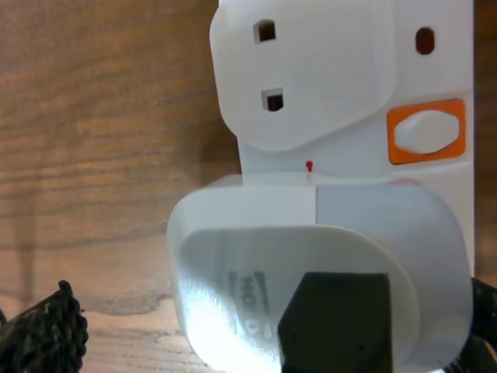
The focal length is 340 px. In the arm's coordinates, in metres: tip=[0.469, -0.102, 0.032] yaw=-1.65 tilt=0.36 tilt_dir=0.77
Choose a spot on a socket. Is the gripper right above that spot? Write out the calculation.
Socket: pixel (436, 62)
Going straight down, the gripper lands at: (235, 308)
Error right in the picture ~ 0.048 m
Error up in the picture ~ 0.067 m
Picture right, in the arm's axes = (cos(yaw), sin(yaw)) = (cos(-1.65), sin(-1.65)) = (-0.079, -0.997)
Picture up, in the arm's axes = (-sin(yaw), cos(yaw)) = (0.997, -0.079)
Move = error right * picture right + error up * picture up = 0.048 * (-0.079, -0.997) + 0.067 * (0.997, -0.079) = (0.063, -0.053) m
New position = tip + move = (0.469, -0.102) + (0.063, -0.053) = (0.532, -0.155) m
Distance to move = sqrt(0.063**2 + (-0.053)**2) = 0.082 m
Lined up (within 0.02 m)? 0.082 >= 0.02, so no
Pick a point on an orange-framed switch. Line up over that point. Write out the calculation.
Orange-framed switch: pixel (427, 132)
Going straight down, the gripper lands at: (235, 308)
Error right in the picture ~ 0.047 m
Error up in the picture ~ 0.050 m
Picture right, in the arm's axes = (cos(yaw), sin(yaw)) = (cos(-1.65), sin(-1.65)) = (-0.079, -0.997)
Picture up, in the arm's axes = (-sin(yaw), cos(yaw)) = (0.997, -0.079)
Move = error right * picture right + error up * picture up = 0.047 * (-0.079, -0.997) + 0.050 * (0.997, -0.079) = (0.046, -0.051) m
New position = tip + move = (0.469, -0.102) + (0.046, -0.051) = (0.515, -0.153) m
Distance to move = sqrt(0.046**2 + (-0.051)**2) = 0.069 m
Lined up already (within 0.02 m)? 0.069 >= 0.02, so no
